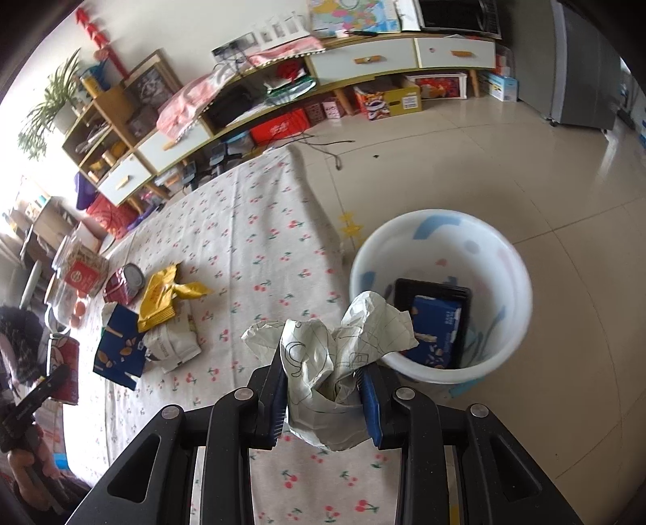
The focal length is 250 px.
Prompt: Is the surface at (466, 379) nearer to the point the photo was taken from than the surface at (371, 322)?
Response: nope

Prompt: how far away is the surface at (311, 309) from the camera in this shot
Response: 0.235 metres

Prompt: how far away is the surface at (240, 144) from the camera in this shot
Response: 1.034 metres

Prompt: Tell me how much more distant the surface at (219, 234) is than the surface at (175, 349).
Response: 0.090 metres

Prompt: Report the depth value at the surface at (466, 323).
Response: 0.260 metres

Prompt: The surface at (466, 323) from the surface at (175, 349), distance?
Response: 0.339 metres

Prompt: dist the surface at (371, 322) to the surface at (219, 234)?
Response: 0.292 metres

